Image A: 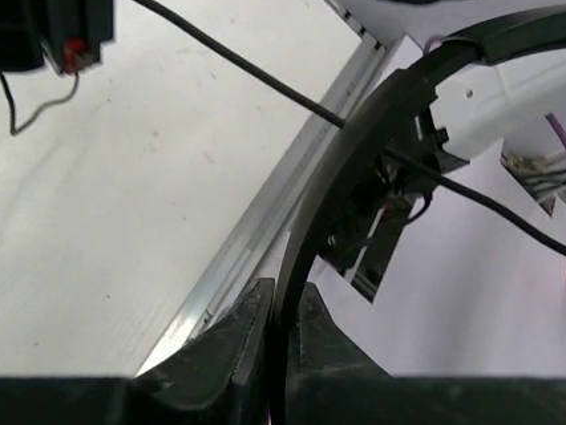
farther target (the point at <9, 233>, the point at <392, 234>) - the point at <392, 234>
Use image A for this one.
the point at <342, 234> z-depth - 21.4 inches
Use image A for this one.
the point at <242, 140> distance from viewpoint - 20.8 inches
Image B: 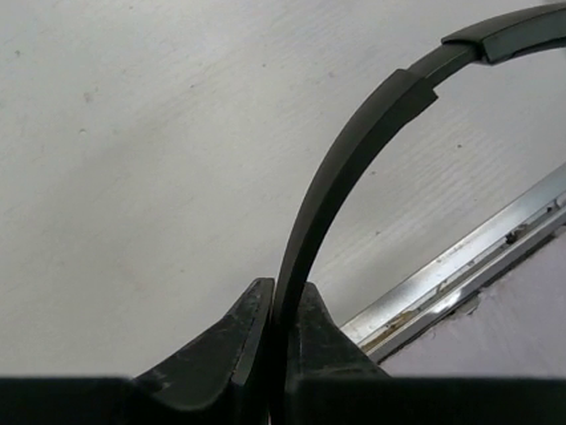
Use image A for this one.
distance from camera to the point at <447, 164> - 18.4 inches
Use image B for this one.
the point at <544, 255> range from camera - 13.5 inches
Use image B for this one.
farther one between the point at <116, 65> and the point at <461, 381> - the point at <116, 65>
